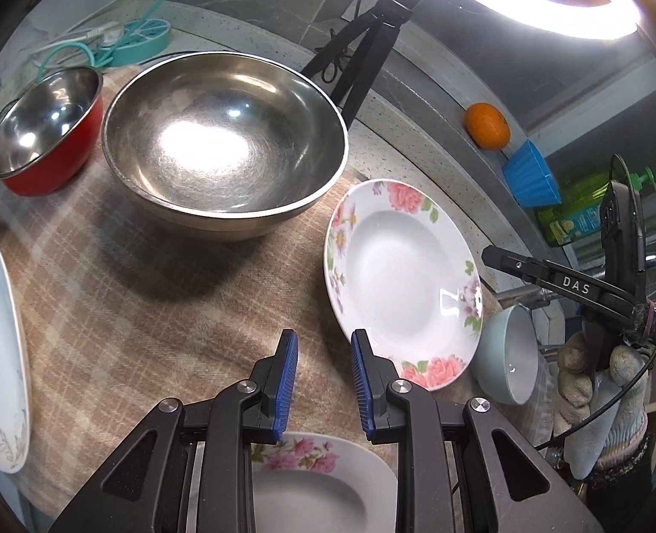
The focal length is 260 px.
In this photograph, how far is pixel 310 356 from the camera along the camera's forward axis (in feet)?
0.560

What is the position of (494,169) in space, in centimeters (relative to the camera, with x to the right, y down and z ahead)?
(25.2, -14.8, 31.7)

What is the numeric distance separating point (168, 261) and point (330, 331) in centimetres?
12.2

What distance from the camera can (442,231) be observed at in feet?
0.812

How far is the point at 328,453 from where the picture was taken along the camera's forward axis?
0.438ft

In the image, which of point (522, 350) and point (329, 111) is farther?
point (522, 350)

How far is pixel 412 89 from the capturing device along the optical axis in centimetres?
27.0

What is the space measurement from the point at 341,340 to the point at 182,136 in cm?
18.7

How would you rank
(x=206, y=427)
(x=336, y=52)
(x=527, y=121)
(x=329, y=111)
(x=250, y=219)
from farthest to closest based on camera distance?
(x=527, y=121)
(x=336, y=52)
(x=329, y=111)
(x=250, y=219)
(x=206, y=427)

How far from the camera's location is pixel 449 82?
0.316m

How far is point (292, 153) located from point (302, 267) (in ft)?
0.272

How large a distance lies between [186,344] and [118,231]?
9.0 centimetres

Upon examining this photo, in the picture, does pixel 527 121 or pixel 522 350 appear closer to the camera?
pixel 522 350

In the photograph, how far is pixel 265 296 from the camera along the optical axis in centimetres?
17.1

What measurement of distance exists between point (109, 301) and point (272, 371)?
123 millimetres

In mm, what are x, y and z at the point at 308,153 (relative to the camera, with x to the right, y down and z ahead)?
(-13, -77, 167)

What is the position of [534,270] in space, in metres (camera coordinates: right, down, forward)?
(0.154, 0.003, 0.150)

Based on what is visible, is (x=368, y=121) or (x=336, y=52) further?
(x=368, y=121)

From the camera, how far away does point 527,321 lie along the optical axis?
9.39 inches

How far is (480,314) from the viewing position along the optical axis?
0.738 ft

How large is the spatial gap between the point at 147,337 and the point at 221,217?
97 millimetres

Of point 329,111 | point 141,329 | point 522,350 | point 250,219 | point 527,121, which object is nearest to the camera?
point 250,219

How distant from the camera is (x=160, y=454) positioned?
0.148ft
